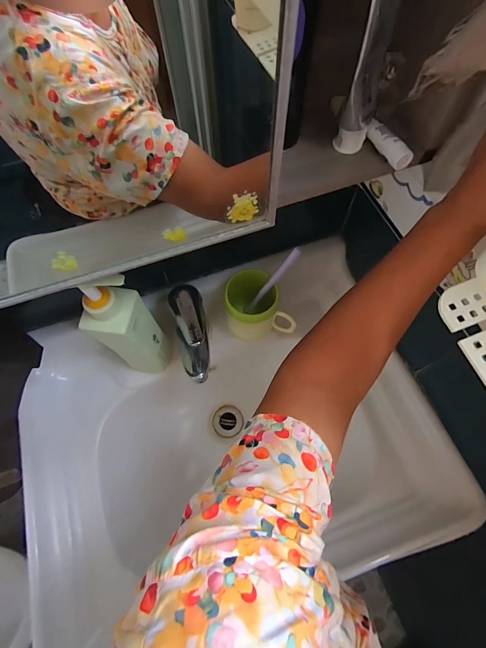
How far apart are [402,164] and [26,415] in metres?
0.590

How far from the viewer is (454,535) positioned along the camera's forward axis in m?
0.407

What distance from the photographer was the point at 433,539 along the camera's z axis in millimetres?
412

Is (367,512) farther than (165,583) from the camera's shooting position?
Yes

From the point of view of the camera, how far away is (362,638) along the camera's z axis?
0.786 feet

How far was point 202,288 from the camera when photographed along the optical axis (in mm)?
536

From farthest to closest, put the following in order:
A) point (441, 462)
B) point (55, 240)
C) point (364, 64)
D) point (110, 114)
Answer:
1. point (55, 240)
2. point (441, 462)
3. point (110, 114)
4. point (364, 64)

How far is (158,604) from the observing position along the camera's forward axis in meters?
0.153

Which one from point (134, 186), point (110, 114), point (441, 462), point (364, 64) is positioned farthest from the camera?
point (441, 462)

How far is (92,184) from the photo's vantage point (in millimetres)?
420

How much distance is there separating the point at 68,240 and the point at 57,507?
1.500 ft

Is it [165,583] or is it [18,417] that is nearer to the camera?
[165,583]

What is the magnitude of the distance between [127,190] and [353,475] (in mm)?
533

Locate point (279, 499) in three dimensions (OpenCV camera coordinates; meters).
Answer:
(0.023, 0.111, 0.198)

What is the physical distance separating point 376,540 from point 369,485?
0.239ft

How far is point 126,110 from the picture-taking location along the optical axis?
0.349 metres

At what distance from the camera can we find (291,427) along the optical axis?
0.798 ft

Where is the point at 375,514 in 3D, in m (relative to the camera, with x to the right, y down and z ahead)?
(0.191, 0.276, 0.451)

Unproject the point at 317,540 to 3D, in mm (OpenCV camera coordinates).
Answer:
(47, 139, 200)

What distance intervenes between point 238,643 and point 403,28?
17.80 inches

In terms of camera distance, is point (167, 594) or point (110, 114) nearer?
point (167, 594)

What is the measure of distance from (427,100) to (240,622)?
15.76 inches

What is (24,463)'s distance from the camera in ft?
1.470
